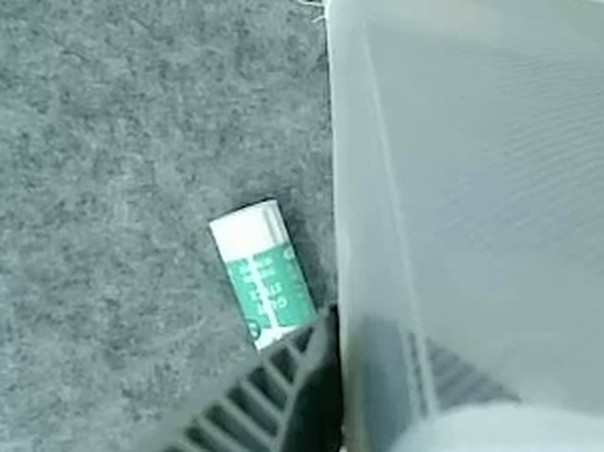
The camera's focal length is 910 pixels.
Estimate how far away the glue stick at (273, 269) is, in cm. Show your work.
Actual size ~ 1.9 cm
Endpoints: (232, 285), (297, 261)
Apparent size = sqrt((297 - 232)**2 + (285 - 261)**2) = 69 px
Distance from the camera = focal length * actual size / apparent size = 910 * 1.9 / 69 = 25.1 cm
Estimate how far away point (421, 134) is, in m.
0.245
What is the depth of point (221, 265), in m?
0.259
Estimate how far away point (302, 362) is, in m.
0.120
